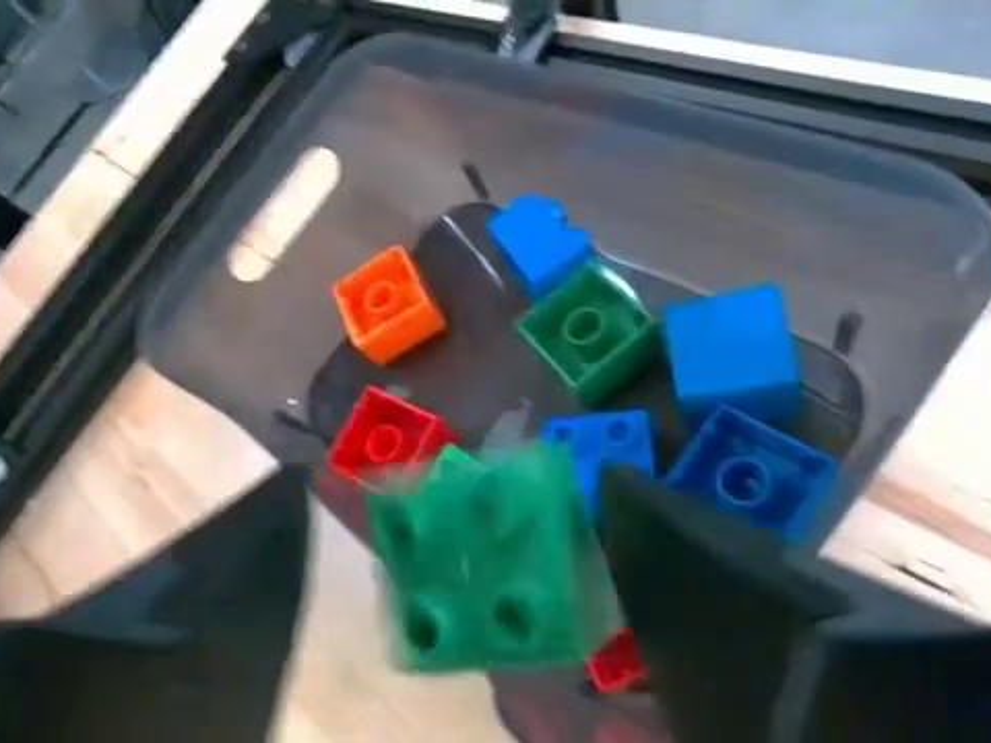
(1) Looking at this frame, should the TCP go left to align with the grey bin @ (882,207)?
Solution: No.
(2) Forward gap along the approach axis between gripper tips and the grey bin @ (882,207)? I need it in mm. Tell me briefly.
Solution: 119 mm along the approach axis.
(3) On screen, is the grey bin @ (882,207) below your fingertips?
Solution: No.
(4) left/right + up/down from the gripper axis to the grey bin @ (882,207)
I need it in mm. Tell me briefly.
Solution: Shift 142 mm right and 31 mm up.
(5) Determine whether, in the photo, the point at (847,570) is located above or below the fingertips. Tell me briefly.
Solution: In the photo, the point at (847,570) is below the fingertips.
